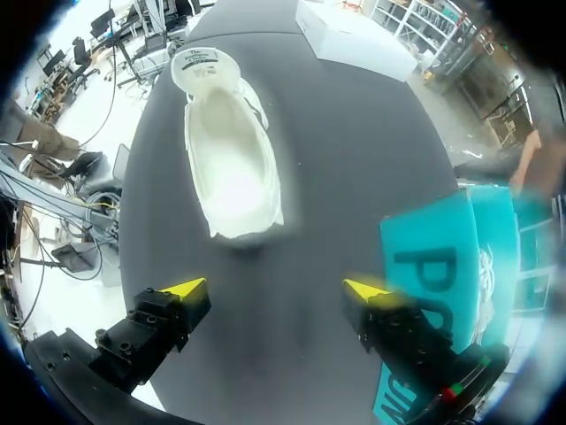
Seen from the camera, the spot at <322, 151> lies at a depth of 27 cm.
Comparing how far the spot at <281, 305> and the spot at <277, 67> are from the camera, the farther is the spot at <277, 67>.
By my estimate, the spot at <292, 189> is 25 cm from the camera.
The image puts the spot at <195, 362> at a depth of 19 cm.
